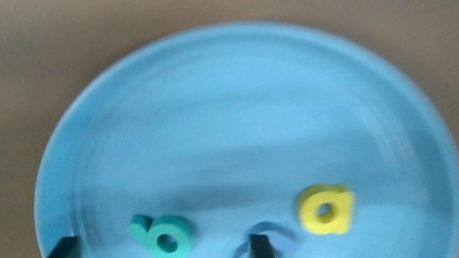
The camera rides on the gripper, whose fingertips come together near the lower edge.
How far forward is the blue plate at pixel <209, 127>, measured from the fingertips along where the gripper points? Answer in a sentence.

The forward distance from the fingertips along the gripper's pointing direction to the blue plate at pixel <209, 127> is 0.028 m.

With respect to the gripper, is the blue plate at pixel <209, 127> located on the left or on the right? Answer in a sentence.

To bring the tool in line with the blue plate at pixel <209, 127>, nudge it right.

